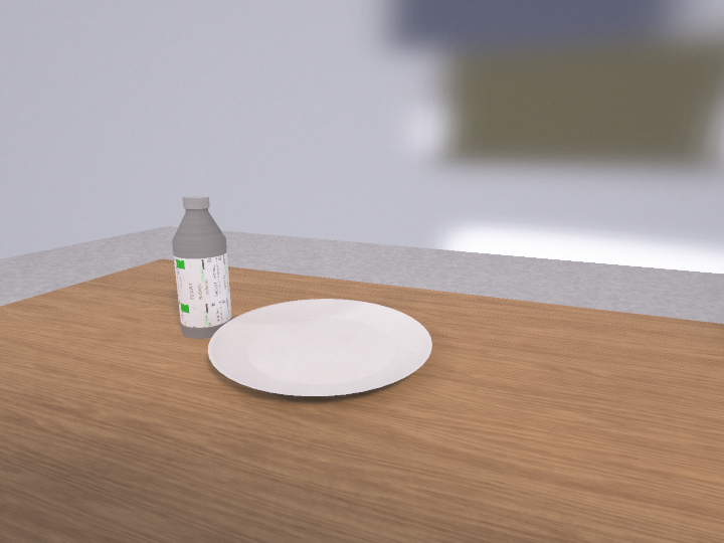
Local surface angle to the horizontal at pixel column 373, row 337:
0°
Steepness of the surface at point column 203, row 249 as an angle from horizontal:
90°
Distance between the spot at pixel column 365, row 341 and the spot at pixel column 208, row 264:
0.211 m
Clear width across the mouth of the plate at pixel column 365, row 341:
0.252 m
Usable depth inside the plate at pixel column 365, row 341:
0.014 m
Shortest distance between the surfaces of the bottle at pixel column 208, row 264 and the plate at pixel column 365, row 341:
0.007 m
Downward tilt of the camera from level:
16°
